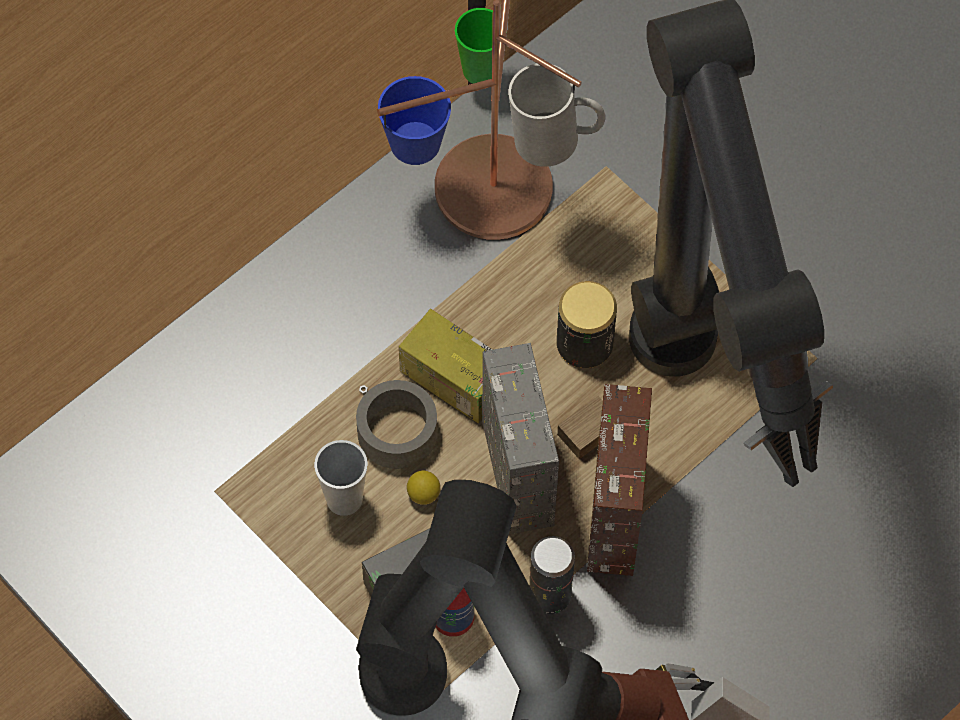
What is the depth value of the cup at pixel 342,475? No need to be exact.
3.5 metres

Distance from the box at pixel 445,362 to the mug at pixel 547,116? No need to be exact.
0.4 metres

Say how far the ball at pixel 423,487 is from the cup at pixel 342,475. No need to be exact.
0.1 metres

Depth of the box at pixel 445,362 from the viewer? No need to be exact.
3.5 metres

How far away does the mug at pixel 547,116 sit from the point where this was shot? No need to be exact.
3.4 metres

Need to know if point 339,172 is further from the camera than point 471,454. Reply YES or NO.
YES

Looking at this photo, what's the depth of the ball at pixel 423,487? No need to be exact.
3.5 metres

